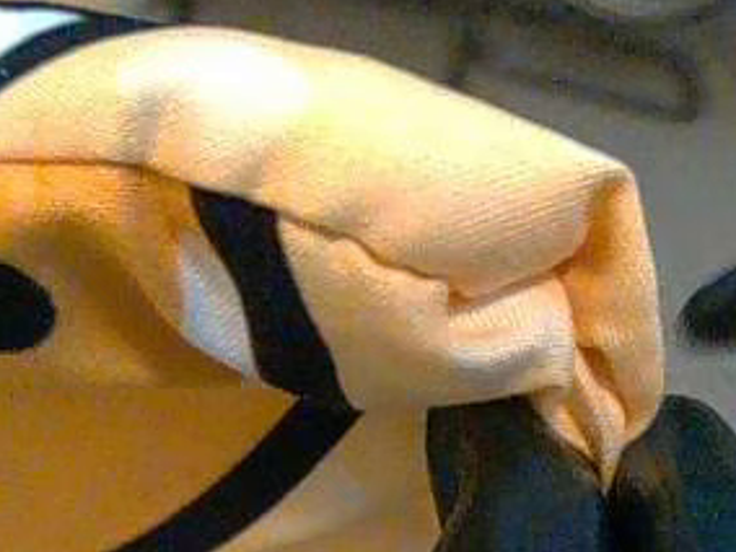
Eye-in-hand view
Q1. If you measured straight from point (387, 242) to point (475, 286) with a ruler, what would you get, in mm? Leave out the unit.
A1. 7

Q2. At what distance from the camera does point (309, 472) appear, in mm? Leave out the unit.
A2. 133

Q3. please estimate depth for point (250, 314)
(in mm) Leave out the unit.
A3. 85

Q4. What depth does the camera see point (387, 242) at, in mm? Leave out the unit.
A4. 78

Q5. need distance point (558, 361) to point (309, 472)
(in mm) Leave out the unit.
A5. 59

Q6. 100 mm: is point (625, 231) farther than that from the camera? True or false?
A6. False.

